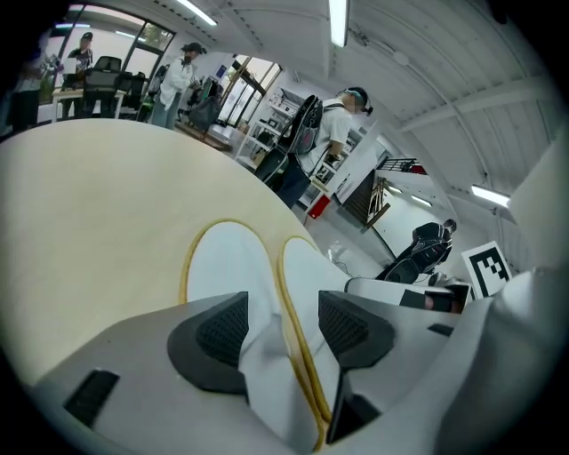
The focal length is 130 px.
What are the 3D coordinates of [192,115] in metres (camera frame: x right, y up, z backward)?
(-1.253, 1.495, -1.287)

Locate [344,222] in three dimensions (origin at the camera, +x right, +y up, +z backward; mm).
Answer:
(1804, 117, -3908)

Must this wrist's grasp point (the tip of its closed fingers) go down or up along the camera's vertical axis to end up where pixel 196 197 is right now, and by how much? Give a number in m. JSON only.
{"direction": "up", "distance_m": 0.104}

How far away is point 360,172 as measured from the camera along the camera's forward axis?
4.29 meters

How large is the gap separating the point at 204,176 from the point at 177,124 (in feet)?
15.48

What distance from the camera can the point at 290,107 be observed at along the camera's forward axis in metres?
2.35

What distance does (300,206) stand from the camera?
2.92 metres

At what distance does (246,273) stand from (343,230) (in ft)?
11.56

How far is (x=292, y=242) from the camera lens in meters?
0.27

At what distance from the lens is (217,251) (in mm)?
164

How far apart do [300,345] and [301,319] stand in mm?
34

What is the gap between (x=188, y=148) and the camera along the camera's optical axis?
0.32 metres

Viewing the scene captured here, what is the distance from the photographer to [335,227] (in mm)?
3126

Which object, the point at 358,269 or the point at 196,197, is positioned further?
the point at 358,269

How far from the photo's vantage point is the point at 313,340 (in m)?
0.14

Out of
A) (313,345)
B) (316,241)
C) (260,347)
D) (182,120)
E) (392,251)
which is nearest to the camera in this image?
(260,347)

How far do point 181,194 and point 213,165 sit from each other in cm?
18.3

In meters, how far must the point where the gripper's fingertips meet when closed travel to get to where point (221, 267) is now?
0.10

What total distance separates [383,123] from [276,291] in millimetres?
3659

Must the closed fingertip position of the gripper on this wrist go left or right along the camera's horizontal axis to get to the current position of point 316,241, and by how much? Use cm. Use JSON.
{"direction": "right", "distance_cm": 47.6}

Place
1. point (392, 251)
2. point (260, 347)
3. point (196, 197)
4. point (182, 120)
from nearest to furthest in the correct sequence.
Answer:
point (260, 347) → point (196, 197) → point (182, 120) → point (392, 251)

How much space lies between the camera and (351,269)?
2046 millimetres

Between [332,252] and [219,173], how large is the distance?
6.778 feet

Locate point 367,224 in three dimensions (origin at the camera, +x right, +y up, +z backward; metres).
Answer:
(3.229, 0.080, -4.808)

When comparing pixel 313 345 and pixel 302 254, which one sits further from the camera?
pixel 302 254

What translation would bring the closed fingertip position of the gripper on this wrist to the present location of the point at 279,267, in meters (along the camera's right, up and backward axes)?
(-0.017, -0.011, -0.096)
